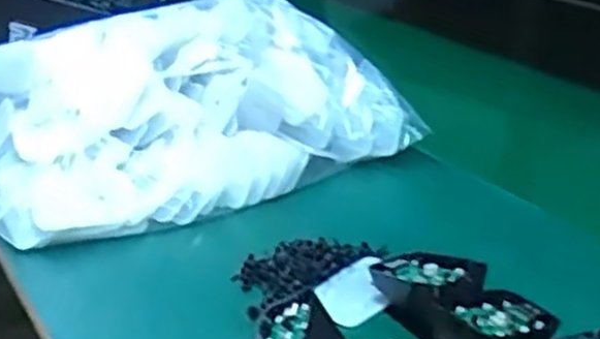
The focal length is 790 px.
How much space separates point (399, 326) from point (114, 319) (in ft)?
0.581

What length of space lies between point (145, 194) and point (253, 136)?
114 millimetres

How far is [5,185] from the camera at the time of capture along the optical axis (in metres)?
0.568

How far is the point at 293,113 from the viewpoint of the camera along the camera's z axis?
0.635 metres

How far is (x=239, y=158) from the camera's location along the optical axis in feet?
2.014

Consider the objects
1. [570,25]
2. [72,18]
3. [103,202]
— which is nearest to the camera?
[103,202]

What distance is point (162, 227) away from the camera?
1.878ft

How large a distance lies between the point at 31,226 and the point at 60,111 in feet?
0.371

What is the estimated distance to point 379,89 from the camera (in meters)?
0.661

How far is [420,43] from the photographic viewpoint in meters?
1.059

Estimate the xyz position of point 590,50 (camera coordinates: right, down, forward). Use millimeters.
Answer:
(402, -165, 1085)

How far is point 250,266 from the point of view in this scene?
1.691 ft

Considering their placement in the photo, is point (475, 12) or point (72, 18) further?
point (475, 12)

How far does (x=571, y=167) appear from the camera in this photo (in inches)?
50.30

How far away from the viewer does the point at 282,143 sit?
0.636m

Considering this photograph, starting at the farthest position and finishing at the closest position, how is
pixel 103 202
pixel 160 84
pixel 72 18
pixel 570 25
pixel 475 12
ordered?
1. pixel 475 12
2. pixel 570 25
3. pixel 72 18
4. pixel 160 84
5. pixel 103 202

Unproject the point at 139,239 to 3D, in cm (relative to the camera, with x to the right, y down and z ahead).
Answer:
(-11.5, 5.0, 56.6)

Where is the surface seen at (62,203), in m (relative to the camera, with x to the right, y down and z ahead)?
(-0.170, 0.024, 0.565)

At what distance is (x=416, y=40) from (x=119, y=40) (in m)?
0.485

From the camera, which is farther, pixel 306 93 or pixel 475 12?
pixel 475 12

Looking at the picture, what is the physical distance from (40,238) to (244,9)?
0.276m

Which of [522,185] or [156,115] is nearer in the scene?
[156,115]

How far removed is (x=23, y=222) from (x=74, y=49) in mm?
206
